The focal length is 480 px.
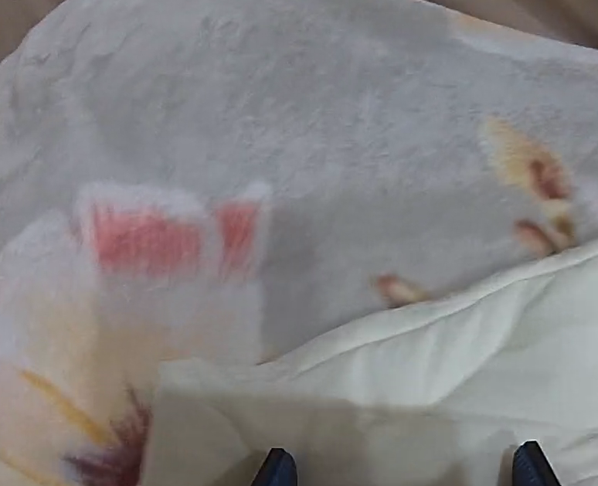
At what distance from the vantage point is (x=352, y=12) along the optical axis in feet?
0.976

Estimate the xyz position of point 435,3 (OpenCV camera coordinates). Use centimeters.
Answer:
(9.1, -18.5, 31.9)

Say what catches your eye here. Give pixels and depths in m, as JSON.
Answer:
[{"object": "cream quilted jacket", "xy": [477, 371], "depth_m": 0.132}, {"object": "grey floral blanket", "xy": [261, 124], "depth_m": 0.249}]

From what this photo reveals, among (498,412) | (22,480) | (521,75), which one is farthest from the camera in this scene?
(521,75)

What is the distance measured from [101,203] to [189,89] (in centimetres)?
8.4

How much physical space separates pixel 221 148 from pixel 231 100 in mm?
36

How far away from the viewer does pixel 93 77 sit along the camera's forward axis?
27.1cm

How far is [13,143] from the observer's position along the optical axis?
0.261 m

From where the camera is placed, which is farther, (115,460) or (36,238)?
(36,238)

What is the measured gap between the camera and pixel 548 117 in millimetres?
246

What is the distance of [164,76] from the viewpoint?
10.41 inches

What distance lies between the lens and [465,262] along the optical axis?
0.187 meters

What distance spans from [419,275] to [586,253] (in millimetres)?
66

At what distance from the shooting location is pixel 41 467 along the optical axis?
0.478 ft

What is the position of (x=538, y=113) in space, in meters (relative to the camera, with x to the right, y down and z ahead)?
(0.135, -0.082, 0.250)

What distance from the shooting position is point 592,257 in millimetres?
149

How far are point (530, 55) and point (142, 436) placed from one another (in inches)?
12.85

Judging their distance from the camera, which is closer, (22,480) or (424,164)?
(22,480)
